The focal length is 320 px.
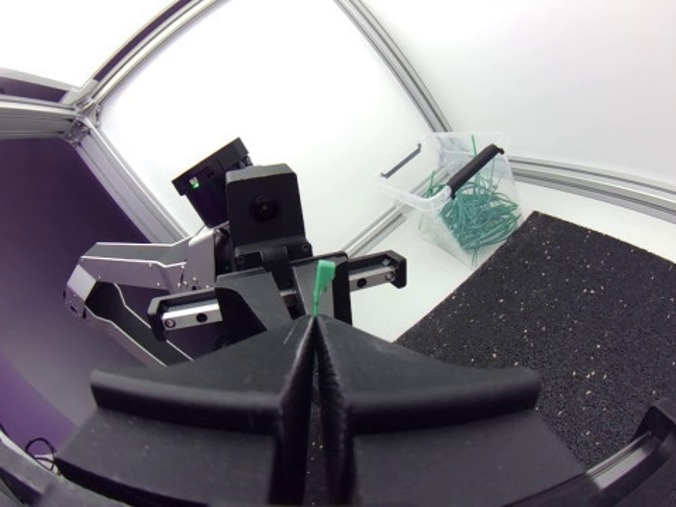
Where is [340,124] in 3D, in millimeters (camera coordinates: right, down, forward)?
(8, -321, 754)

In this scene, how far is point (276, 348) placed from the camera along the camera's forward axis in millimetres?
70

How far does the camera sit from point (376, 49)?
70.4 cm

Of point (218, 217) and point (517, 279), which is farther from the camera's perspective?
point (517, 279)

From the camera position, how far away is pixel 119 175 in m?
0.632

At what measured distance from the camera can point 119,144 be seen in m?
0.636

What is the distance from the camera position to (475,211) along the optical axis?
0.491 m

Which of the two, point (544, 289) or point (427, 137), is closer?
point (544, 289)

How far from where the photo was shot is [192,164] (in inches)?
27.69

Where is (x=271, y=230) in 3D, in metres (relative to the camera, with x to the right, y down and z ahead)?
(-0.041, -0.014, 0.195)

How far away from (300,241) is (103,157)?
2.371 ft

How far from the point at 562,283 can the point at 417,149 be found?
439 millimetres

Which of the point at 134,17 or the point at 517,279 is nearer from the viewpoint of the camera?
the point at 517,279

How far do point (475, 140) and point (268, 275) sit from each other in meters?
0.487

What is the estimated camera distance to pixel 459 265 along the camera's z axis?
0.565 m

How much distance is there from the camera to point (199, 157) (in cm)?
70.2

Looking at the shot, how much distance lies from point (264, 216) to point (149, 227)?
65.3 cm
